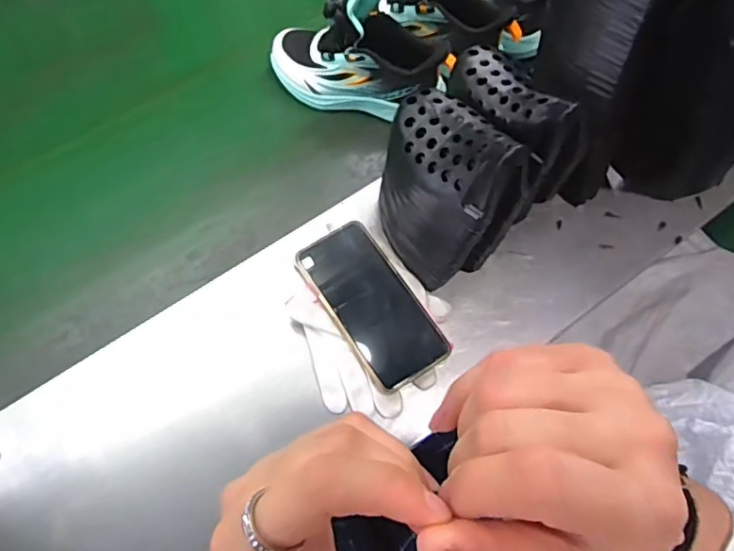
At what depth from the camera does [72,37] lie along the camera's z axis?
636 millimetres

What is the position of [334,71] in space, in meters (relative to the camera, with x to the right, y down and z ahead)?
(-0.035, -0.217, 0.583)

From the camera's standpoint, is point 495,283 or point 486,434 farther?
point 495,283

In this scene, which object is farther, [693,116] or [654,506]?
[693,116]

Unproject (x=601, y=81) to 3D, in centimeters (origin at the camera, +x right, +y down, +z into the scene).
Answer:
(20.5, -16.9, 48.1)

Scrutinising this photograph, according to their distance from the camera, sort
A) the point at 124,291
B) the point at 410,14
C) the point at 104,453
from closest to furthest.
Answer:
the point at 104,453 → the point at 124,291 → the point at 410,14

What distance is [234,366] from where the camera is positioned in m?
0.499

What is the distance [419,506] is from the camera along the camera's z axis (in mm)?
162

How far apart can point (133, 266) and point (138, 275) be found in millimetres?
11

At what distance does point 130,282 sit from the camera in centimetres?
52.7

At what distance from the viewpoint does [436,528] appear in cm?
15.8

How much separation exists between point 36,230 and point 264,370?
28.5 cm

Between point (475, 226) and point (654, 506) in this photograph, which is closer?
point (654, 506)

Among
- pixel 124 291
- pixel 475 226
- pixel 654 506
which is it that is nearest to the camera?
pixel 654 506

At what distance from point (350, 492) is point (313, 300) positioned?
36.0 cm

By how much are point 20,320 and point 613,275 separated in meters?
0.585

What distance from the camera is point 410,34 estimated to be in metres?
0.586

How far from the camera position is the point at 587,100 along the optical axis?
19.57 inches

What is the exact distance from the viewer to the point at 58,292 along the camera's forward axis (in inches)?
20.73

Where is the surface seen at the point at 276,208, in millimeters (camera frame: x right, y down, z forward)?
(-99, -73, 595)

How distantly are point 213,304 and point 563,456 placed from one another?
1.397 ft

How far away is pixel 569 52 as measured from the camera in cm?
48.8

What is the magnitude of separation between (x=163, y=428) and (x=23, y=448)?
116 millimetres
